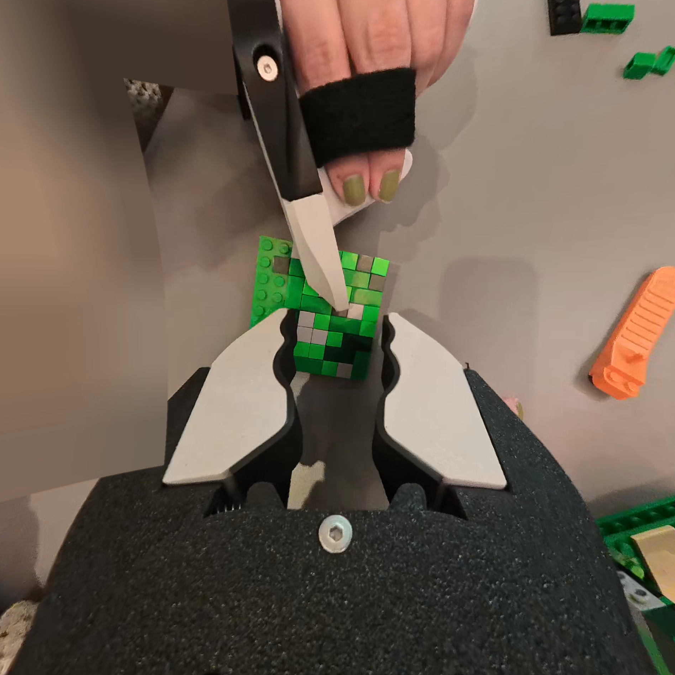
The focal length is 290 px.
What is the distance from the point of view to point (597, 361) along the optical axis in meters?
0.14

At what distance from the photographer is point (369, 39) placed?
0.09 m

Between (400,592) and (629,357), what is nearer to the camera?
(400,592)

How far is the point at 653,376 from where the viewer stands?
141 mm

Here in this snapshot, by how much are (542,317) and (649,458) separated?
81mm

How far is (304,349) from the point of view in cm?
14.9

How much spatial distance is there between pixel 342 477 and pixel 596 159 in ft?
0.75

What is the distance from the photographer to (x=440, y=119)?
0.18m

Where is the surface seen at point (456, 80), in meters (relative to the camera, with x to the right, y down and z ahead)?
(0.076, -0.164, 0.181)

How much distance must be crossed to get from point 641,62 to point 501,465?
0.800 feet

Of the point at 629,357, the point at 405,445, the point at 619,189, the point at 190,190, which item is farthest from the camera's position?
the point at 190,190

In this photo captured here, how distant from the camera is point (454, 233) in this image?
166 mm

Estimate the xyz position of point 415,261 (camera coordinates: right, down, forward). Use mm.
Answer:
(46, -45, 166)

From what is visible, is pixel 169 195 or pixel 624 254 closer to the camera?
pixel 624 254

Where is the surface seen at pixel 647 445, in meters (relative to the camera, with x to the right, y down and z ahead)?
(0.149, 0.052, 0.137)

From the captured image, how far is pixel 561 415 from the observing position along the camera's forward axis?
0.472 ft

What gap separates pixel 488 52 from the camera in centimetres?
18.1

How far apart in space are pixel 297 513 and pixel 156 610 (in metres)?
0.02

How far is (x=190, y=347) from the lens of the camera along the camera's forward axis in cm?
17.6

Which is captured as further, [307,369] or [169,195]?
[169,195]

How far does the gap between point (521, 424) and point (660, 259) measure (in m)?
0.16

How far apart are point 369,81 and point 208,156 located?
146 mm

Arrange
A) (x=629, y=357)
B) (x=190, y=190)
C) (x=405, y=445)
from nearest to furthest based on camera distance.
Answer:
(x=405, y=445), (x=629, y=357), (x=190, y=190)
